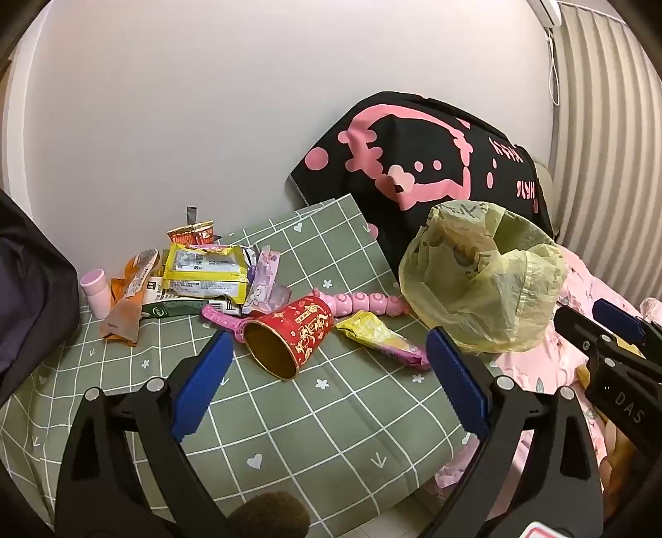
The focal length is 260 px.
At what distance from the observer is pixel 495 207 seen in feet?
1.165

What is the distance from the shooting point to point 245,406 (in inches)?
8.45

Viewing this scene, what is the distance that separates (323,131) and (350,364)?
15.36 inches

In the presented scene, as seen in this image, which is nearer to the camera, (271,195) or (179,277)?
(179,277)

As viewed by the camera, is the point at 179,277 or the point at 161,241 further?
the point at 161,241

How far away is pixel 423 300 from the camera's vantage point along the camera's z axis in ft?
0.979

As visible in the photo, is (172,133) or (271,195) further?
(271,195)

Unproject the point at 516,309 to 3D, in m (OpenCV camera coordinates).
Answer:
(0.202, 0.048, 0.216)

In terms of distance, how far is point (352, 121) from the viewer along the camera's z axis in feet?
1.307

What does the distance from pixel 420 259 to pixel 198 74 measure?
0.442 meters

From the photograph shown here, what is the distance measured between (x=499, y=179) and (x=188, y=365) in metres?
0.743

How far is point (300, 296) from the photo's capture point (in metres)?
0.377

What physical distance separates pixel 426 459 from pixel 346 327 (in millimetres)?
180

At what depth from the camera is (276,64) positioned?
321 millimetres

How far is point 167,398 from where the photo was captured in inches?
2.42

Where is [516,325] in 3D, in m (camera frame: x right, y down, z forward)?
(0.206, 0.065, 0.217)

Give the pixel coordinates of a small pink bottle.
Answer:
(96, 292)

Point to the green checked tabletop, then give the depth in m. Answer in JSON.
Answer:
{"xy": [331, 414], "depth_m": 0.214}

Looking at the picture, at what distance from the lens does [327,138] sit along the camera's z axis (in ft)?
1.343
